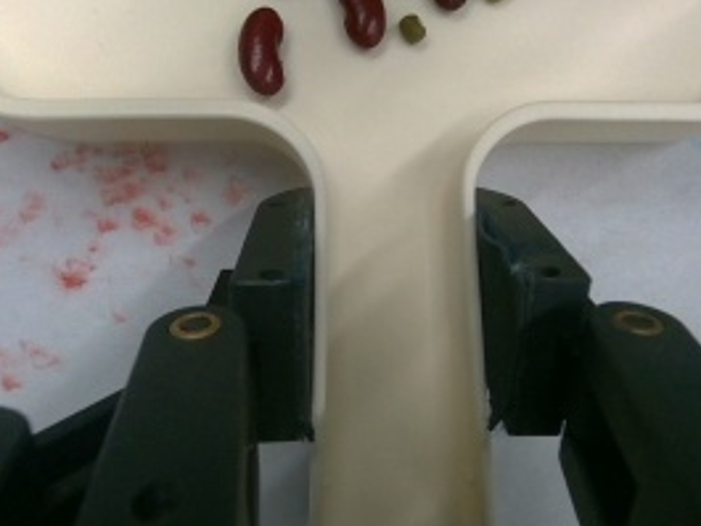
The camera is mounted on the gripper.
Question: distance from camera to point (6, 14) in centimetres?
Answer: That's 10.4cm.

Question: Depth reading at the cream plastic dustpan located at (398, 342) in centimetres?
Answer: 9.8cm, roughly.

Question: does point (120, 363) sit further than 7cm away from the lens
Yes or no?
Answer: yes

